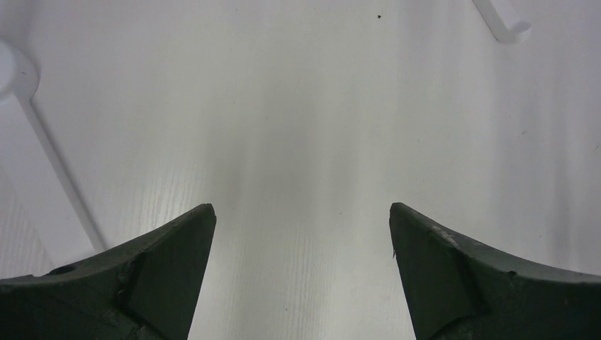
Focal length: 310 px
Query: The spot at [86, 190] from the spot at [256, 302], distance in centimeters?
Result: 17.9 cm.
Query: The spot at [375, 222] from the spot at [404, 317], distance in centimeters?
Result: 10.8 cm.
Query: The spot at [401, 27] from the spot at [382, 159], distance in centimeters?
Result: 16.5 cm.
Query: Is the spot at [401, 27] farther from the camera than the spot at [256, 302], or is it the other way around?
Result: The spot at [401, 27].
